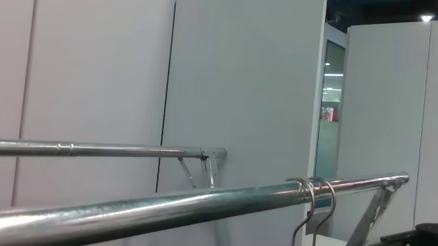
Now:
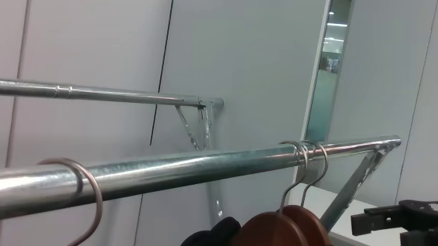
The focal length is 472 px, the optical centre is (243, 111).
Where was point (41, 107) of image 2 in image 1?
[43, 168]
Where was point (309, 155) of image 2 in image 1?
[315, 191]
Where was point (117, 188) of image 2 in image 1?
[118, 227]
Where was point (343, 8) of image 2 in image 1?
[338, 58]
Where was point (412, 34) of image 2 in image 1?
[409, 75]
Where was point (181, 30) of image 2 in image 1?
[180, 84]
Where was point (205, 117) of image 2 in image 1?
[209, 168]
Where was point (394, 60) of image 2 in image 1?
[393, 102]
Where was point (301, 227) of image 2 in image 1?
out of view
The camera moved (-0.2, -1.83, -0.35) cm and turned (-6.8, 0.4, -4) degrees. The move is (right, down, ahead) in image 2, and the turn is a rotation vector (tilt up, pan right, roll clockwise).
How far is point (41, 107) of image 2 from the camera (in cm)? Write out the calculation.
In image 1: (43, 168)
Lens distortion: small
Without the rotation = (43, 168) rotated by (6.8, -0.4, 4) degrees = (39, 98)
Disparity in y = 98 - 107 = -9 px, too small to triangulate
Depth by eye: about 91.9 cm
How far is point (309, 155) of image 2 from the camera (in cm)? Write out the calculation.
In image 1: (315, 191)
Lens distortion: small
Without the rotation = (315, 191) rotated by (6.8, -0.4, 4) degrees = (307, 139)
Disparity in y = 139 - 155 = -16 px
Pixels from centre = 139 - 111 = 28 px
Depth = (focal length * move down - pixels from centre * move ahead) / disparity = (472 * (-1.83) - 28 * (-0.35)) / (-16) = (-863.76 - (-9.8)) / (-16) = -853.96 / (-16) = 53.4 cm
